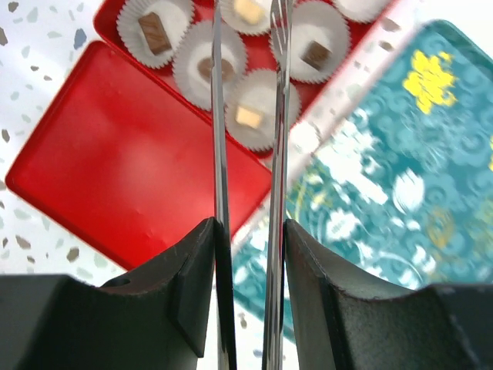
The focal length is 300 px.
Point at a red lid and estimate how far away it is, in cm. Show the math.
Location: (115, 162)
Edges: (78, 235), (175, 95)
Size in pixels = sqrt((175 - 78)**2 + (235 - 95)**2) = 170 px
True size ~ 20.3 cm
Distance from the camera = focal length * true size / size in pixels = 300 * 20.3 / 170 = 35.8 cm
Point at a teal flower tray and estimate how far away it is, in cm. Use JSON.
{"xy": [394, 194], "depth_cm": 34.5}
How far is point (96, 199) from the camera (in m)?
0.353
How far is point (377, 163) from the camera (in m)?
0.339
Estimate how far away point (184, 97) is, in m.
0.309
